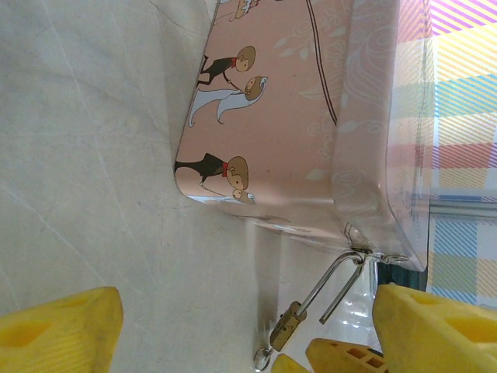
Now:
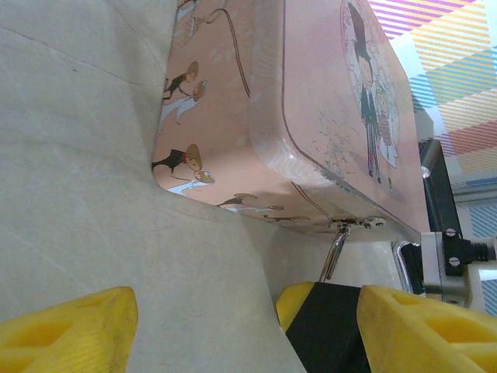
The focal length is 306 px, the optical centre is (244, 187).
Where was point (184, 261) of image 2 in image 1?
[198, 246]
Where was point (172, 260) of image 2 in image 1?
[187, 244]
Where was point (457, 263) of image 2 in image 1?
moved
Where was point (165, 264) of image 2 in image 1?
[180, 247]
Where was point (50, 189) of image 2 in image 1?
[66, 141]
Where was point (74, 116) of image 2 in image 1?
[107, 51]
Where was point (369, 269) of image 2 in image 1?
[349, 267]
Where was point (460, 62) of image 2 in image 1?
[474, 79]
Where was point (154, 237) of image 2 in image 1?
[173, 215]
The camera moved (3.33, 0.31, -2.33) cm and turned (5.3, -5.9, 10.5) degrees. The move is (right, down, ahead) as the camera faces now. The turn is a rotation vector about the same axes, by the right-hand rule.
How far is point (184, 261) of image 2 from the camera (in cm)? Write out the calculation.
In image 1: (198, 246)
Lens distortion: small
With the camera's turn undone = (198, 246) rotated by (-5.3, 5.9, -10.5) degrees = (243, 280)
Parallax in x = 243 - 184 = 59 px
Pixels from centre = 243 - 244 = -1 px
Depth = (focal length * move right - pixels from centre * move ahead) / parallax = (306 * 3.33 - (-1) * (-2.33)) / 59 = (1018.98 - 2.33) / 59 = 1016.65 / 59 = 17.2 cm
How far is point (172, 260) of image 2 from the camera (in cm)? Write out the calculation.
In image 1: (187, 244)
Lens distortion: small
With the camera's turn undone = (187, 244) rotated by (-5.3, 5.9, -10.5) degrees = (232, 280)
Parallax in x = 232 - 172 = 60 px
Pixels from centre = 232 - 244 = -12 px
Depth = (focal length * move right - pixels from centre * move ahead) / parallax = (306 * 3.33 - (-12) * (-2.33)) / 60 = (1018.98 - 27.96) / 60 = 991.02 / 60 = 16.5 cm
